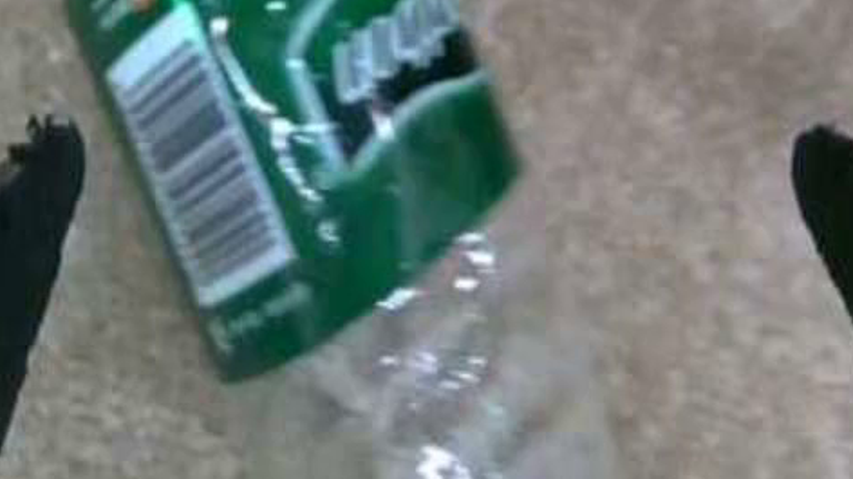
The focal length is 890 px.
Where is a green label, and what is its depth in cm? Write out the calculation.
Position in the image: (266, 18)
Opposite edges: (132, 152), (459, 9)
Span in pixels = sqrt((459 - 132)^2 + (152 - 9)^2) = 357 px
Real span ≈ 5.4 cm
Distance from the camera = focal length * real span / span in pixels = 890 * 5.4 / 357 = 13.5 cm
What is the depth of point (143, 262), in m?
0.177
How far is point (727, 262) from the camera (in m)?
0.219
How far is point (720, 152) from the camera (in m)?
0.223
